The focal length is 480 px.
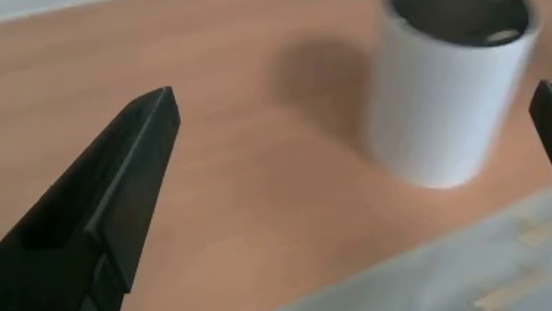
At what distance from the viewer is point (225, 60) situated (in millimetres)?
679

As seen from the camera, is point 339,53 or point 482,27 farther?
point 339,53

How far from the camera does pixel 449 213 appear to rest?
518 mm

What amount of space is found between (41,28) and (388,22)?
22.01 inches

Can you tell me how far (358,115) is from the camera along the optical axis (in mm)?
607

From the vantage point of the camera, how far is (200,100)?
0.63 m

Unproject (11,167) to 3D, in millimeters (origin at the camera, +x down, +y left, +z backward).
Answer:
(13, 305, -574)

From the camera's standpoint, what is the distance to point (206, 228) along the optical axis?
0.52 meters

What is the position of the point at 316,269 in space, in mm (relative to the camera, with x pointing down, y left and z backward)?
(114, -41, -486)

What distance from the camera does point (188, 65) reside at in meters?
0.67

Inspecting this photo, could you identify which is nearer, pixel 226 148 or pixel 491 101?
pixel 491 101

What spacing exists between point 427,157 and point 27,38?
0.60m

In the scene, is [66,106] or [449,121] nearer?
[449,121]

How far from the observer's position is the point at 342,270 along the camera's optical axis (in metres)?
0.48

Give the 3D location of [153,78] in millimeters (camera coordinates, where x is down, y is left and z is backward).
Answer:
(-105, 165, -650)

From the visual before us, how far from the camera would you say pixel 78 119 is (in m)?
0.62

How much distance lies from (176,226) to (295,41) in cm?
33.4

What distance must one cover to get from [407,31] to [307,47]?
30.6 cm

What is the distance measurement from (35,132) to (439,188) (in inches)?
19.38

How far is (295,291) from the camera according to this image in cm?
47.4

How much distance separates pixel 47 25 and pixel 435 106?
59.9 centimetres
